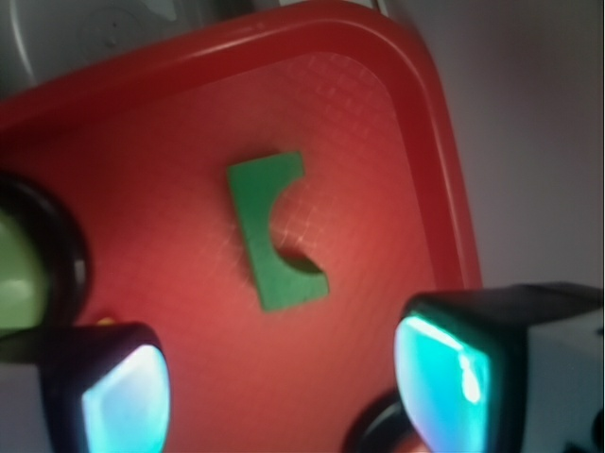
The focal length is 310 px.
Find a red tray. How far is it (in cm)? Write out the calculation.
Position in the image: (133, 137)
Edge pixels: (88, 300), (460, 176)
Apparent span = sqrt((460 - 88)**2 + (300 - 176)**2) = 392 px
Physical span ~ 18.7 cm
Distance = focal length * physical span / apparent span = 310 * 18.7 / 392 = 14.8 cm
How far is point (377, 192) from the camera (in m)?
0.162
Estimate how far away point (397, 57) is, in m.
0.137
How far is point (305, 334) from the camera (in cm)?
16.8
